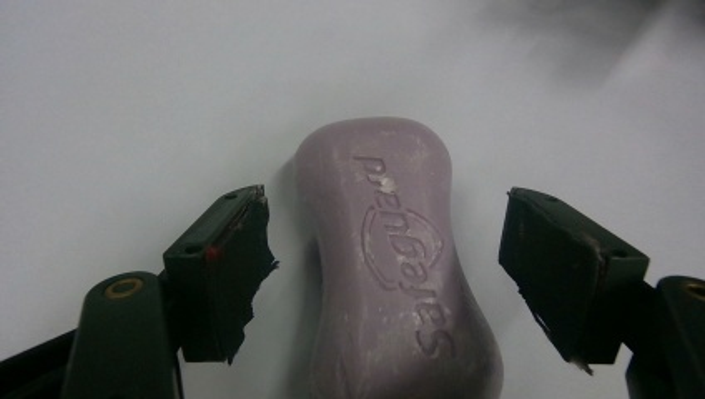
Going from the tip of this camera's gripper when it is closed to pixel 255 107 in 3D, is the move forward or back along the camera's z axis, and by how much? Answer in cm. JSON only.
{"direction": "forward", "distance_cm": 3.2}

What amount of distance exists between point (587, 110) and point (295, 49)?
13.2 centimetres

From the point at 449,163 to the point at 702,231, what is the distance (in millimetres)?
112

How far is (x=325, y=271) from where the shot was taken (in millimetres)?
100

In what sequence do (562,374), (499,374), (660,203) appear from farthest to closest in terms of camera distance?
(660,203), (562,374), (499,374)

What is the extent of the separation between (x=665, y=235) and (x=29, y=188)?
236mm

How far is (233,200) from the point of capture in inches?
3.56

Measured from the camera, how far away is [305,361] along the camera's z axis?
0.371 feet

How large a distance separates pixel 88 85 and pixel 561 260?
174 mm

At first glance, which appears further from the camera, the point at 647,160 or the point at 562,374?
the point at 647,160

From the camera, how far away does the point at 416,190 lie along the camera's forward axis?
102 millimetres

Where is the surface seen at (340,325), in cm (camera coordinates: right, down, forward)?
(-0.3, 3.1, 9.0)

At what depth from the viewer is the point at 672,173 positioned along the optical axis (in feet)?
0.488

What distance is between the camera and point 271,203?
0.131m

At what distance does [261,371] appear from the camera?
0.111 m

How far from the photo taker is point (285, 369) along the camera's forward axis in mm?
112

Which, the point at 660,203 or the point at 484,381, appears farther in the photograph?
the point at 660,203

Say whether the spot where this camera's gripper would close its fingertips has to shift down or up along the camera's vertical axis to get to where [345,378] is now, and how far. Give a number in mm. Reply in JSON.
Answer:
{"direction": "down", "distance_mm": 34}

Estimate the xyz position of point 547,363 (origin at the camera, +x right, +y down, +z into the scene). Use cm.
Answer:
(6.5, 5.4, 11.8)

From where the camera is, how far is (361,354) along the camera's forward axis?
0.085 metres

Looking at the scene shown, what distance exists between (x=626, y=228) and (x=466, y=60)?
95mm

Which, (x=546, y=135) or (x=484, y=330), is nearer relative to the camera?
(x=484, y=330)

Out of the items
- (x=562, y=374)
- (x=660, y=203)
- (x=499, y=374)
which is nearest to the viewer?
(x=499, y=374)

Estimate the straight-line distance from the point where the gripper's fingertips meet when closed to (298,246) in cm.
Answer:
3.2

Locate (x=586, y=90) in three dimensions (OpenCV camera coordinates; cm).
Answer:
(10.5, -4.9, 16.2)

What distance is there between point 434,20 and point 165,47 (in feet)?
0.400

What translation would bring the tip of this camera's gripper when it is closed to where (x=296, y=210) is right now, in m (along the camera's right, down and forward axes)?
(-0.030, -0.004, 0.017)
